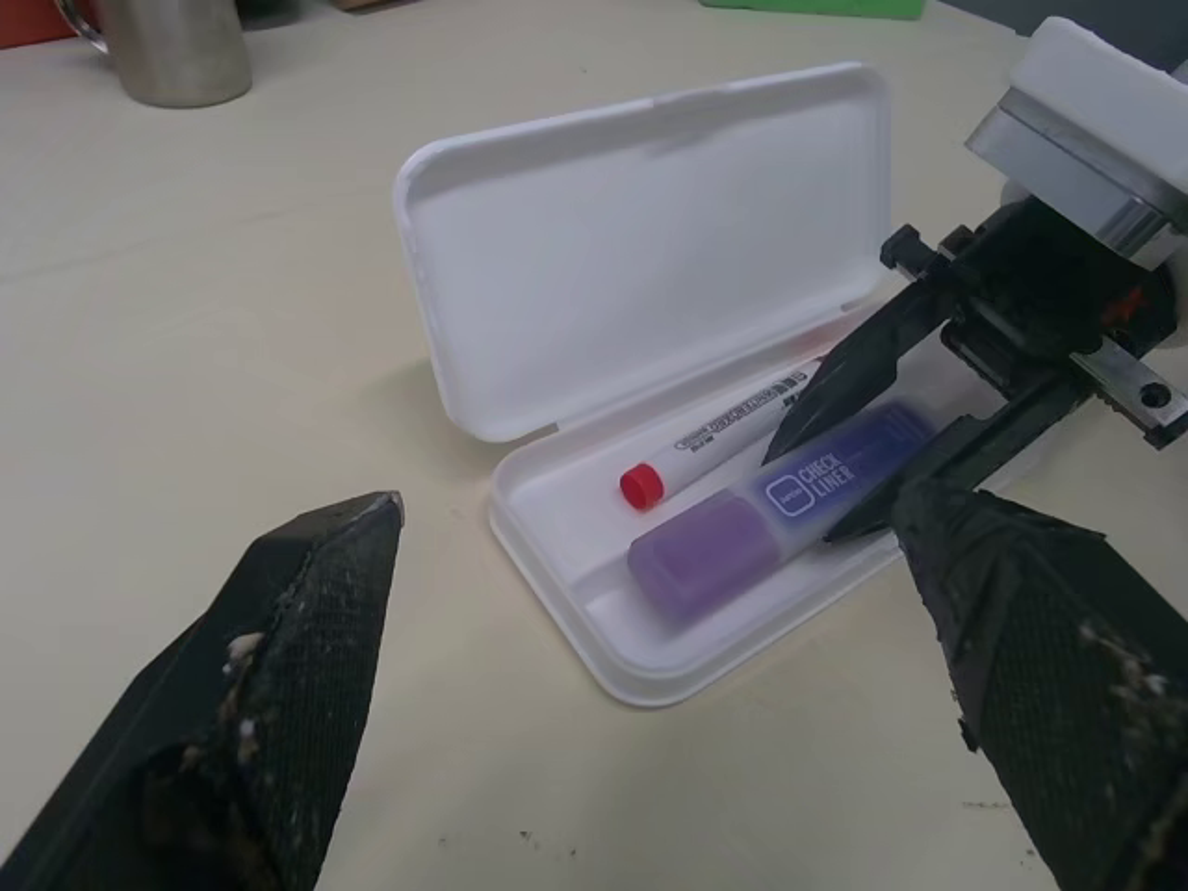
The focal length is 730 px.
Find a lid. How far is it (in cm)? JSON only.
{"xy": [600, 255], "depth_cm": 21.8}
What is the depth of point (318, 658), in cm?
7.1
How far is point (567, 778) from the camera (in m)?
0.171
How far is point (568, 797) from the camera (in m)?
0.167
